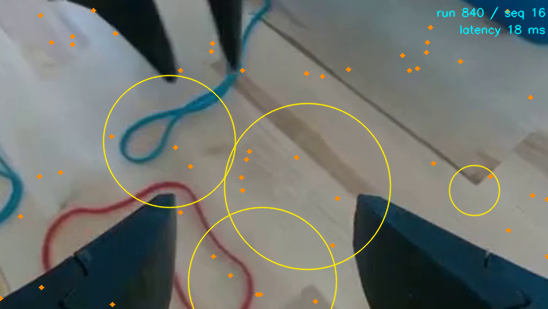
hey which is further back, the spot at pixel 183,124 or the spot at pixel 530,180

the spot at pixel 183,124

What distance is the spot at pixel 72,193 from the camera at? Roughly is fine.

27 cm

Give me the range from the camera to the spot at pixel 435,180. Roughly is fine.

24 cm

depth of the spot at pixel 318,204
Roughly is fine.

24 cm

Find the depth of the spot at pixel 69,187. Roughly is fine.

27 cm

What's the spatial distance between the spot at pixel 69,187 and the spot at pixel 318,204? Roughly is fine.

14 cm

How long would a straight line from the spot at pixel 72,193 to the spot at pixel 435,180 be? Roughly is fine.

19 cm

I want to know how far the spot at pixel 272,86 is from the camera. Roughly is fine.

28 cm

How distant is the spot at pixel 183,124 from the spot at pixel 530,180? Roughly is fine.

18 cm

